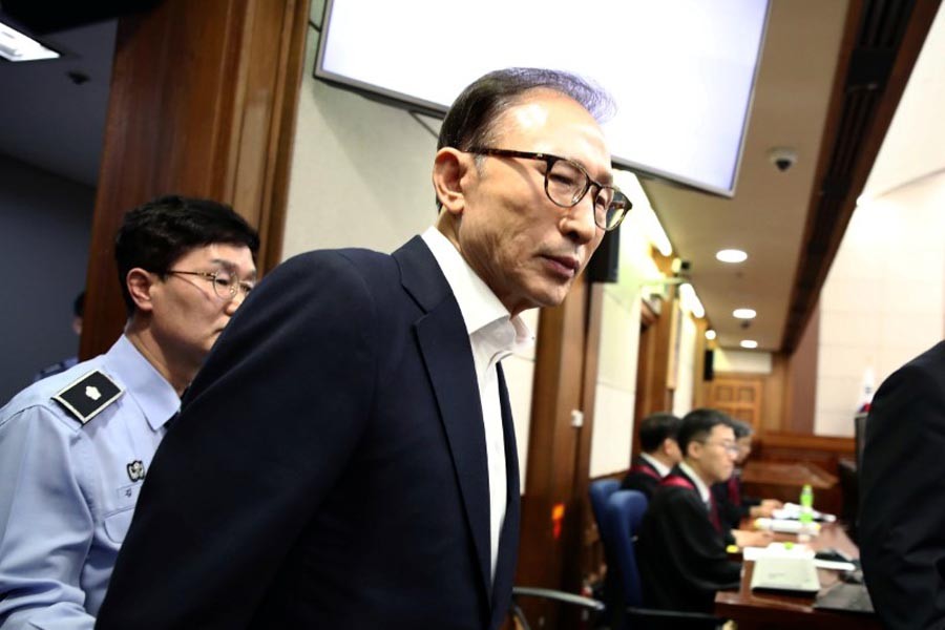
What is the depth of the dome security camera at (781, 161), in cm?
458.6
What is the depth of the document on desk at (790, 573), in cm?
232.8
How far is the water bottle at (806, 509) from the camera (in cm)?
500.0
